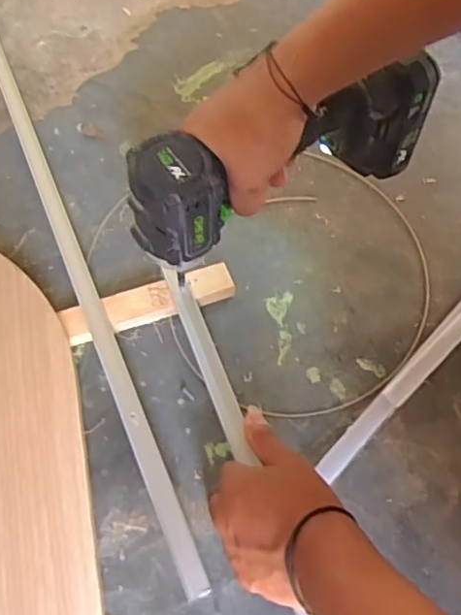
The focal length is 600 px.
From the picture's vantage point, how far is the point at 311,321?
54.6 cm

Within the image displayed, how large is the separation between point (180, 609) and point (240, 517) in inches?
3.87

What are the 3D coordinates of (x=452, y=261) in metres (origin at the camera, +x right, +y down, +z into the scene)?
(0.214, -0.045, 0.581)

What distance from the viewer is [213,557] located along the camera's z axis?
454 millimetres

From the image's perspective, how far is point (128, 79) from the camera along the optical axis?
2.211 feet

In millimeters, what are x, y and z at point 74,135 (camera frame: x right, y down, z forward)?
(-169, -187, 628)

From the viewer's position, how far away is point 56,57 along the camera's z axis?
68.5 cm

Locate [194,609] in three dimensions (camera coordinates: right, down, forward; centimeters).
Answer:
(-2.6, 21.5, 44.2)

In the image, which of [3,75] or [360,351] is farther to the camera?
[3,75]

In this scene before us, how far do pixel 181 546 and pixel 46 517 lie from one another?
0.097 metres

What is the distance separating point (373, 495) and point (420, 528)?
0.040m

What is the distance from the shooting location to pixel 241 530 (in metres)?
0.399

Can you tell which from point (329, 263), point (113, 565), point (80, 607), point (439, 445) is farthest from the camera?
point (329, 263)

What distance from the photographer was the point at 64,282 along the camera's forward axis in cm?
55.4

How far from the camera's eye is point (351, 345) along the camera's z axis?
1.760 feet

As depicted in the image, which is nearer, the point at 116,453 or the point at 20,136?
the point at 116,453

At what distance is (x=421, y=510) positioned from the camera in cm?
47.7

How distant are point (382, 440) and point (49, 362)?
277mm

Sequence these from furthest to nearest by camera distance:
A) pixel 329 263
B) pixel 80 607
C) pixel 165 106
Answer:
pixel 165 106 > pixel 329 263 > pixel 80 607

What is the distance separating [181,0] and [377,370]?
53.1 cm

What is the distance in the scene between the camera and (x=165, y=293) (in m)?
0.530

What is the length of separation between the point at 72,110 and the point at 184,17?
20.3 centimetres

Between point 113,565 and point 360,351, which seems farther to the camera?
point 360,351
